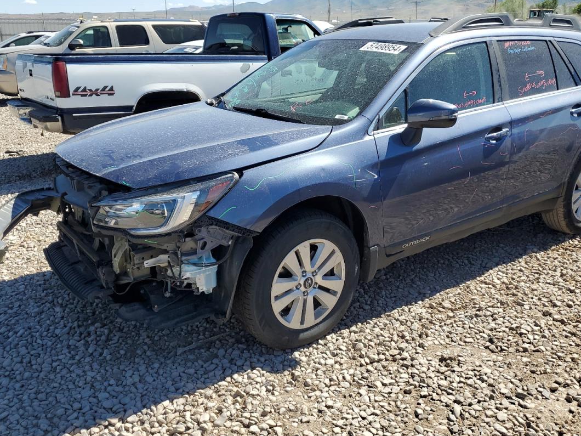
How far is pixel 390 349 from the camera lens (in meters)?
3.48

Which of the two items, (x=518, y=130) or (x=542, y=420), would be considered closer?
(x=542, y=420)

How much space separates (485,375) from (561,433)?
52cm

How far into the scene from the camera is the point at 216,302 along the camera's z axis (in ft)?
10.3

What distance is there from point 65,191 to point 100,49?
9274 mm

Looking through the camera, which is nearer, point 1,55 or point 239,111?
point 239,111

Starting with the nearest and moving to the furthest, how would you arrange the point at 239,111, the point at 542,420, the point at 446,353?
the point at 542,420
the point at 446,353
the point at 239,111

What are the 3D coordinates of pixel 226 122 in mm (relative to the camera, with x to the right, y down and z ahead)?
(-438, -650, 3708)

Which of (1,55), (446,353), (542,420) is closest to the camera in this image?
(542,420)

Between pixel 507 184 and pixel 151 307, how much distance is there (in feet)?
9.10

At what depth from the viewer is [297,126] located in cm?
346

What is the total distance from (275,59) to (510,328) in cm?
290

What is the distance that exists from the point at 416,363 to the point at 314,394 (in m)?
0.69

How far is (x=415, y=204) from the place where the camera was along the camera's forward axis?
143 inches

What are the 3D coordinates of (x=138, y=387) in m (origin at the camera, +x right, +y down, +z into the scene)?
(-0.86, 0.96, 3.13)

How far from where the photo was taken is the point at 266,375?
322 centimetres

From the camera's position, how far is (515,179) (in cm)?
419

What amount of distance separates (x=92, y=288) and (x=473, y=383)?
2304 millimetres

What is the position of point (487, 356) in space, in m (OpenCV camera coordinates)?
(1.24, 0.87, 3.41)

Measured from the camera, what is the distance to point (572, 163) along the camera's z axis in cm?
462

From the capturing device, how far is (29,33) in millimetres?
18066

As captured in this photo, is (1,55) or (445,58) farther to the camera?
(1,55)

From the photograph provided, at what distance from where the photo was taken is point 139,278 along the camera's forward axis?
3.14 meters
